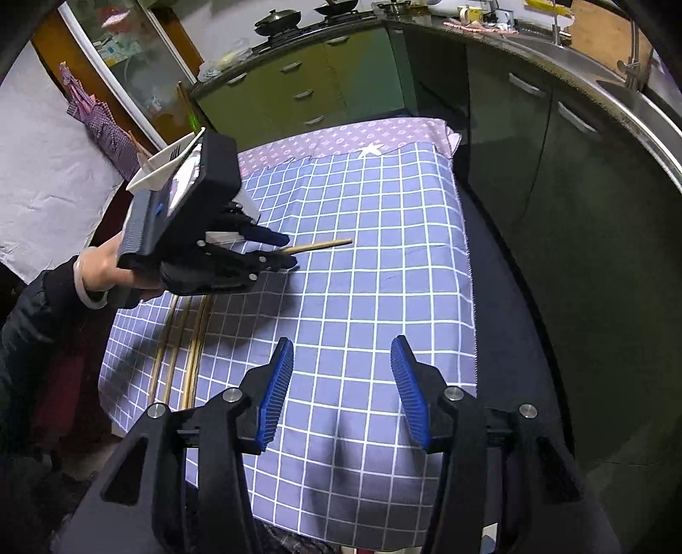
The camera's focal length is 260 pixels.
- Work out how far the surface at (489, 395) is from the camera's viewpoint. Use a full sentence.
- Judging by eye, the surface at (489, 395) is 27.3 inches from the camera.
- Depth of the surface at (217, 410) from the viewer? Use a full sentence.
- The surface at (217, 410) appears at a camera distance of 2.7 inches.
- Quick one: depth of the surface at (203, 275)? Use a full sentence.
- Seen from the camera, the surface at (203, 275) lies at a depth of 7.4 inches.
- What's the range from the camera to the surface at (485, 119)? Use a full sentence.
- The depth of the surface at (485, 119) is 26.0 inches.
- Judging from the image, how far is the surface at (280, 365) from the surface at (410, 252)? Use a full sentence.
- The estimated distance from the surface at (410, 252) to the surface at (280, 365) is 7.7 inches.
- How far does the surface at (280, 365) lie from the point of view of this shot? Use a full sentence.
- The surface at (280, 365) appears at a camera distance of 4.0 inches.
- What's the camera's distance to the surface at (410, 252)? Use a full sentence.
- The surface at (410, 252) appears at a camera distance of 10.2 inches.
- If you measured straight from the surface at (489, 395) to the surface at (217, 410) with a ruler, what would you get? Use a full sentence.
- The Euclidean distance from the surface at (489, 395) to the surface at (217, 410) measures 34.8 inches.
